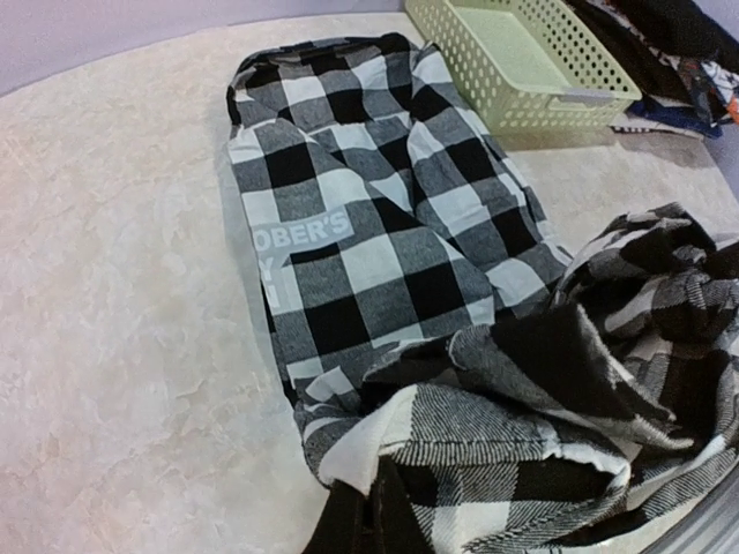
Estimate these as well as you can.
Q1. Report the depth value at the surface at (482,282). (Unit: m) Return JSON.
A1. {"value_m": 0.290}

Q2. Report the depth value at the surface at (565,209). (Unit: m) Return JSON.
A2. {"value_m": 0.367}

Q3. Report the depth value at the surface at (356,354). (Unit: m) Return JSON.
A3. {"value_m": 0.268}

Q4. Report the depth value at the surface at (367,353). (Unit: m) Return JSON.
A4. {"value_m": 0.269}

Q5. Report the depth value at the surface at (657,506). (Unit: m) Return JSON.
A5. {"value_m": 0.110}

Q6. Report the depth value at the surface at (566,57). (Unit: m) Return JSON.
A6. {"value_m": 0.447}

